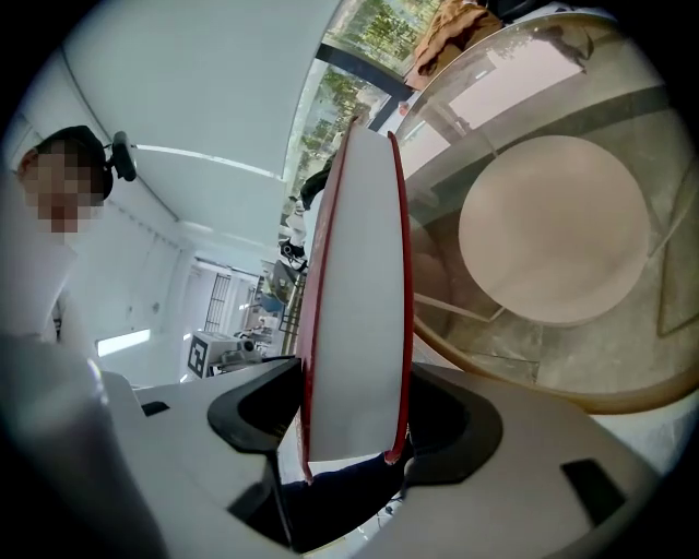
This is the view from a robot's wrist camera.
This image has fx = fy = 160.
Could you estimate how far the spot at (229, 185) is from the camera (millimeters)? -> 1109 mm
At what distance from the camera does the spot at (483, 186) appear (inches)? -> 13.2 in
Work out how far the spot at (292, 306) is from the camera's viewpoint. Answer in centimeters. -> 165.0 cm
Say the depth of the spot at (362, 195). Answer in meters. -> 0.094 m
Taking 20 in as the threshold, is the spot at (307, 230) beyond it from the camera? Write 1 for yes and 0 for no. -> 1
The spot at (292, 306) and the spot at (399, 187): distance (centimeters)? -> 170.1 cm
